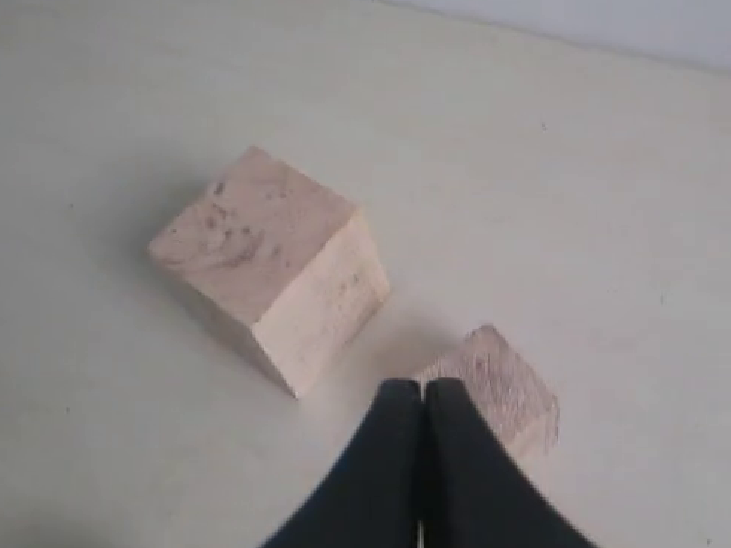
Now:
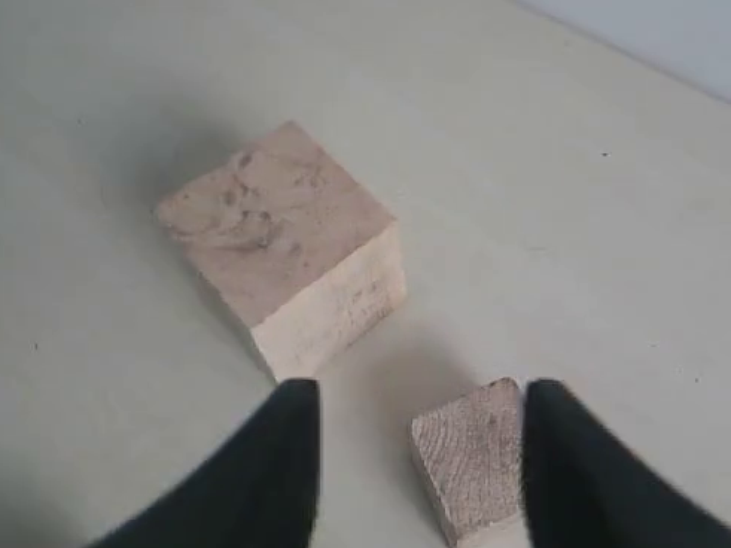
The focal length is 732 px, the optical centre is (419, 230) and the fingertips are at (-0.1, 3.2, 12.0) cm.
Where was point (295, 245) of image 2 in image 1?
[275, 249]
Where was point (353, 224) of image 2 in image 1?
[322, 219]
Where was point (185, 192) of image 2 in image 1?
[172, 228]
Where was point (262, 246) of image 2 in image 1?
[247, 257]
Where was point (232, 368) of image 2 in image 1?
[246, 385]
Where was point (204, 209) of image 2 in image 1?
[191, 237]
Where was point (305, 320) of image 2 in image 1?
[299, 316]
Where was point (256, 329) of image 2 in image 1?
[255, 327]
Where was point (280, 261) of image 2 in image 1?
[265, 265]
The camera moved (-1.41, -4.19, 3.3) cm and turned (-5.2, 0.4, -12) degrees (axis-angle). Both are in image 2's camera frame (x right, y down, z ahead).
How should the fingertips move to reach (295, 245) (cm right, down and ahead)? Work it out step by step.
In image 1: (275, 249)
Lens distortion: small
Corrected for the turn = (275, 249) rotated by (5.2, -0.4, 12) degrees = (275, 152)
Disparity in y = 152 - 245 = -93 px
Pixels from centre = 152 - 230 = -78 px
Depth = (focal length · move down - pixels from centre · move ahead) / disparity = (732 · (-4.19) - (-78) · 3.3) / (-93) = (-3067.08 - (-257.4)) / (-93) = -2809.68 / (-93) = 30.2 cm
Right of the camera = (x - centre x) · depth / focal length = (295 - 419) · 30.2 / 732 = -5.1 cm
Down from the camera = (y - centre y) · depth / focal length = (245 - 230) · 30.2 / 732 = 0.6 cm
Offset = (right, down, depth) - fingertips = (-5.1, 0.6, 30.2) - (-0.1, 3.2, 12.0) = (-5.0, -2.6, 18.2) cm
Between the fingers? no
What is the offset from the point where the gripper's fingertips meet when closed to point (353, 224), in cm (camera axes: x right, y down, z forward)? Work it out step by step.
In image 1: (322, 219)
Lens distortion: small
Corrected for the turn = (322, 219) rotated by (5.2, -0.4, 12) degrees = (328, 132)
Disparity in y = 132 - 224 = -92 px
Pixels from centre = 132 - 230 = -98 px
Depth = (focal length · move down - pixels from centre · move ahead) / disparity = (732 · (-4.19) - (-98) · 3.3) / (-92) = (-3067.08 - (-323.4)) / (-92) = -2743.68 / (-92) = 29.8 cm
Right of the camera = (x - centre x) · depth / focal length = (353 - 419) · 29.8 / 732 = -2.7 cm
Down from the camera = (y - centre y) · depth / focal length = (224 - 230) · 29.8 / 732 = -0.2 cm
Offset = (right, down, depth) - fingertips = (-2.7, -0.2, 29.8) - (-0.1, 3.2, 12.0) = (-2.6, -3.4, 17.8) cm
Between the fingers? no
